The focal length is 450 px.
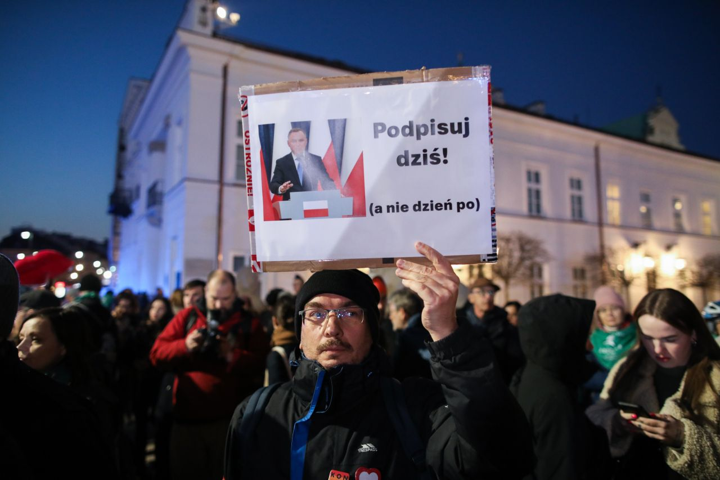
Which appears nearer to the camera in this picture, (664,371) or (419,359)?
(664,371)

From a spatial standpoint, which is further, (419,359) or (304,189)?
(419,359)

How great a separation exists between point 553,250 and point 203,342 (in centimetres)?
2045

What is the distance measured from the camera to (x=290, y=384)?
1.96m

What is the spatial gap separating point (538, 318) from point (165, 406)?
3.05m

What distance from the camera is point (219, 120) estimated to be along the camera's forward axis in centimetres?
1496

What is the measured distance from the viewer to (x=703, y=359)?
7.99 feet

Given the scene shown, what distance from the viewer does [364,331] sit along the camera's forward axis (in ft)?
6.13

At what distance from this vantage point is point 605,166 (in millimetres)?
23125

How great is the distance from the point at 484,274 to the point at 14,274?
17084 mm

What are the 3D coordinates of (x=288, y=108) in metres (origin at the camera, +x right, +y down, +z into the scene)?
(-0.27, -0.50, 1.70)

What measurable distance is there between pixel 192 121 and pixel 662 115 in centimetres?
2984

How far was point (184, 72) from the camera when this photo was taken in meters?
15.2

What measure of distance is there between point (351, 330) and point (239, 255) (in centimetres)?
1346

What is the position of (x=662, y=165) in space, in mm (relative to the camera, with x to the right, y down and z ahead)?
(16847, -4130, 25156)

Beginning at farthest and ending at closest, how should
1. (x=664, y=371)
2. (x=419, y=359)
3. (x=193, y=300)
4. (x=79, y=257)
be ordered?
(x=79, y=257) > (x=193, y=300) > (x=419, y=359) > (x=664, y=371)

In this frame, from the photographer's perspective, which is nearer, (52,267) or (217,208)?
(52,267)

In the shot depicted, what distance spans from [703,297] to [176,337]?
29248mm

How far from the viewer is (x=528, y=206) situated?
2128cm

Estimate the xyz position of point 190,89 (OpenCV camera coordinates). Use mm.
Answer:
(-5457, -4851, 14555)

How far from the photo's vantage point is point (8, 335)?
5.12ft

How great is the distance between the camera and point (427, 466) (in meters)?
1.52

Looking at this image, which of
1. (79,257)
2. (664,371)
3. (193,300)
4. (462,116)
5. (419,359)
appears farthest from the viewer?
(79,257)
